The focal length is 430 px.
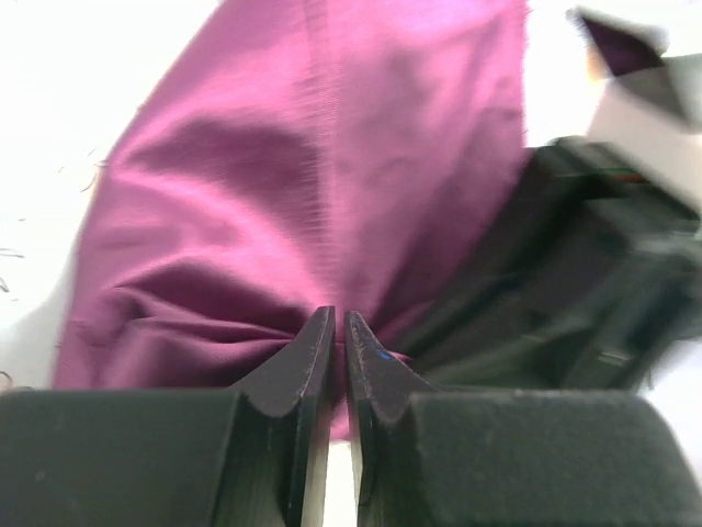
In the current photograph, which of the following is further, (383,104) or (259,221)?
(383,104)

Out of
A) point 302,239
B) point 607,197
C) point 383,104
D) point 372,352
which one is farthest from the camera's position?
point 383,104

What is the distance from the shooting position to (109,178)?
0.376ft

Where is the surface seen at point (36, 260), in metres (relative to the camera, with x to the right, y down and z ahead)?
(-0.076, -0.002, 0.106)

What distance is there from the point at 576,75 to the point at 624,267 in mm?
251

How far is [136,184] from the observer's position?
4.68 inches

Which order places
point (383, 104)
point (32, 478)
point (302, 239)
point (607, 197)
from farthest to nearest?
point (383, 104) > point (302, 239) > point (607, 197) > point (32, 478)

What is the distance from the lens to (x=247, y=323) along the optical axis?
0.14 metres

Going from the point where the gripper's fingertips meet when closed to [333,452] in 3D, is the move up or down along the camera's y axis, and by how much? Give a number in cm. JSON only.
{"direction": "down", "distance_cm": 6.3}

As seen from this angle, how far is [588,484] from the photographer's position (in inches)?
1.14

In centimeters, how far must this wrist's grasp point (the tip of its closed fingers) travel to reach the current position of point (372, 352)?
4.9

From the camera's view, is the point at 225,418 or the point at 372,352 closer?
the point at 225,418

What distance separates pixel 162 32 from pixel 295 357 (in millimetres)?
97

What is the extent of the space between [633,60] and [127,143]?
0.15m

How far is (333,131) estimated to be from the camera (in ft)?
0.54

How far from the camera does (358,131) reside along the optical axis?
17.6cm

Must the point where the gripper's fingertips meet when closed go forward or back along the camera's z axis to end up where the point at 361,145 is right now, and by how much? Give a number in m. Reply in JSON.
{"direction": "forward", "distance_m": 0.028}

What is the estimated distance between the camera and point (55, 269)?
10.9 centimetres

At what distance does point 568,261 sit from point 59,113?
14.6 cm

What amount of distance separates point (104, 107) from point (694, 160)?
0.547 ft

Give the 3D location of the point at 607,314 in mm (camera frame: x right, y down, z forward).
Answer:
(82, 15, 132)

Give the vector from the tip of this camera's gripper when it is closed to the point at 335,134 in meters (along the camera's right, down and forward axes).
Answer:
(-0.001, -0.069, 0.016)

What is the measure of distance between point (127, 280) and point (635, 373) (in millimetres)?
166

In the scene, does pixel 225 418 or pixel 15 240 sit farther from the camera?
pixel 15 240

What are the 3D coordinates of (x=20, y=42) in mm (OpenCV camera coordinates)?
(-75, -52, 99)

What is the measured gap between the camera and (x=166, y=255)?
120 millimetres

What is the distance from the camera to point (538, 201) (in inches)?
5.61
